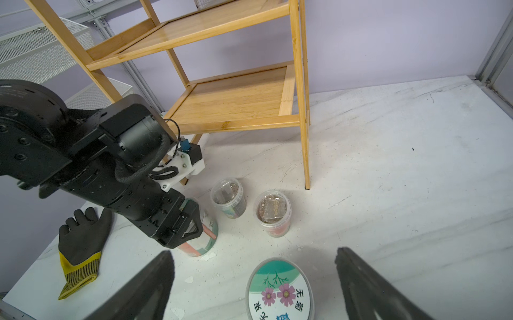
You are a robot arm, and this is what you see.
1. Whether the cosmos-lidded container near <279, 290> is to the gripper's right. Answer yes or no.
yes
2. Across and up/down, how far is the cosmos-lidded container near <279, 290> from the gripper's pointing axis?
3.1 cm right, then 15.3 cm down
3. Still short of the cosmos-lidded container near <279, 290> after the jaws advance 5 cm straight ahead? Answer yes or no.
yes
